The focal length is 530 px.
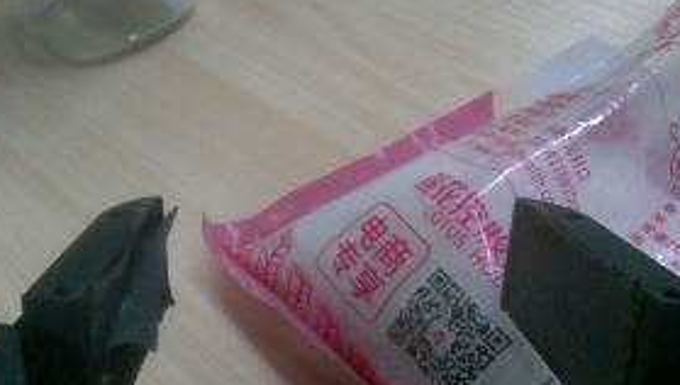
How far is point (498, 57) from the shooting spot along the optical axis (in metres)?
0.244

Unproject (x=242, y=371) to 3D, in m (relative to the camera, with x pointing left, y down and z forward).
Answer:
(0.028, 0.051, 0.148)

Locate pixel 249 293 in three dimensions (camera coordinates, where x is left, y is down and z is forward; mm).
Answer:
(28, 32, 163)

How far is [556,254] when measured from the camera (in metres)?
0.083

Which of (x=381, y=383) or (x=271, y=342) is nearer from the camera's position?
(x=381, y=383)

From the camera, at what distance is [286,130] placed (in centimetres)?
20.7

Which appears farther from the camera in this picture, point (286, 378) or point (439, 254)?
point (286, 378)

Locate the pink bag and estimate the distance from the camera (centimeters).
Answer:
(469, 220), 12.6 centimeters

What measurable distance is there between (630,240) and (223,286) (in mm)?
111

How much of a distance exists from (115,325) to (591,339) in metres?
0.066

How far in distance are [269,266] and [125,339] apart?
0.074 meters

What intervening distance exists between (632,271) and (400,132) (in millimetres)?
143

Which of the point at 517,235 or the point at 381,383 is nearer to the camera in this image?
the point at 517,235

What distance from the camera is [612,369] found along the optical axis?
0.237 feet

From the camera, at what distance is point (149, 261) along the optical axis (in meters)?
0.085

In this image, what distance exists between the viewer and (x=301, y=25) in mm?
250

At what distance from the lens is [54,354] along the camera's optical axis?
0.062 meters

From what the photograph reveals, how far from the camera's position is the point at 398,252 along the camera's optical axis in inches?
5.07
